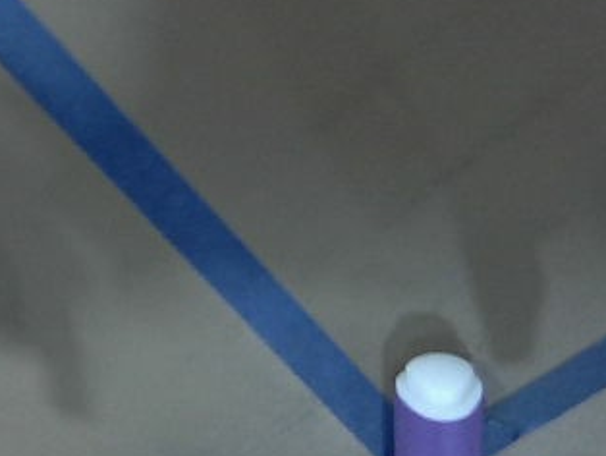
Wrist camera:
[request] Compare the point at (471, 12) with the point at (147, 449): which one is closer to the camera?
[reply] the point at (471, 12)
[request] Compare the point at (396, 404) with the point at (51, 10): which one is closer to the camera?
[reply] the point at (51, 10)
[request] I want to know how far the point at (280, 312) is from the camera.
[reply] 6.5 inches
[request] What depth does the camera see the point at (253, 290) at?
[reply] 6.4 inches
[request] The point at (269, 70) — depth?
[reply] 5.7 inches
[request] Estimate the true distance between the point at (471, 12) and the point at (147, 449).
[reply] 4.0 inches
